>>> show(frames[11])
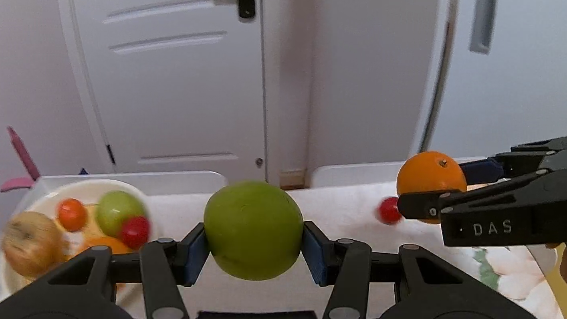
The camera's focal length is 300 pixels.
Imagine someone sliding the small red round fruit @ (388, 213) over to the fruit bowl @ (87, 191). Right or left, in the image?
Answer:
Left
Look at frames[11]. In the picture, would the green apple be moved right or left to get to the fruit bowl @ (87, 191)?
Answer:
Left
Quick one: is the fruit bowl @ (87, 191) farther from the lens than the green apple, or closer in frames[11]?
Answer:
Farther
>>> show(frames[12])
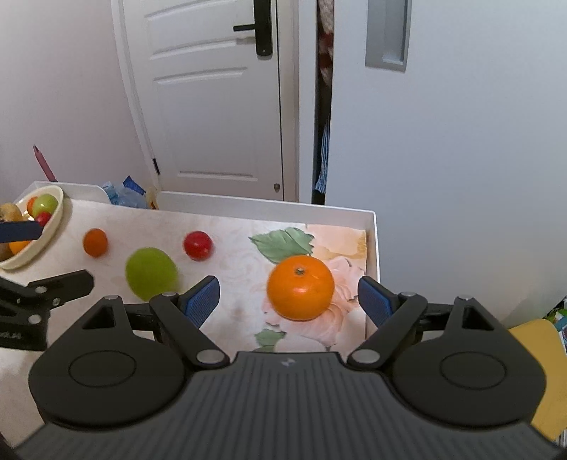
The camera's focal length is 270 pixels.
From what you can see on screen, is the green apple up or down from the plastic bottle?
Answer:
Down
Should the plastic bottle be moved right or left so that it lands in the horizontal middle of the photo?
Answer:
Right
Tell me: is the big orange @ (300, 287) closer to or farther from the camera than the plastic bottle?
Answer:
Closer
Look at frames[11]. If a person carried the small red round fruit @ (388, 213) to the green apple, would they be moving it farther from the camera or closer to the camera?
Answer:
Closer
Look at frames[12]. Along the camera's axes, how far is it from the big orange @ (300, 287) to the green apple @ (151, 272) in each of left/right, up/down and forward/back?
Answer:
Left 13.2cm, then up 0.6cm, then forward 0.6cm
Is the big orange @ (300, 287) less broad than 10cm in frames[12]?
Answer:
Yes
